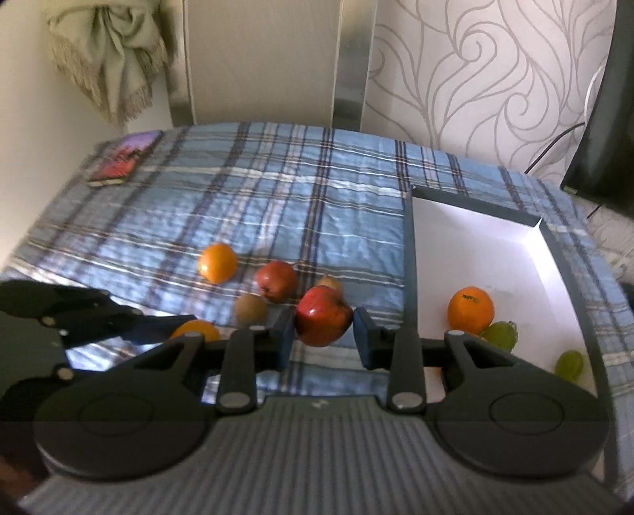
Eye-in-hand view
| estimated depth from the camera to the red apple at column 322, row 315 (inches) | 5.3 |
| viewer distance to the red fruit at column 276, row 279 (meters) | 0.214 |
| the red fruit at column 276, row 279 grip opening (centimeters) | 2.9 |
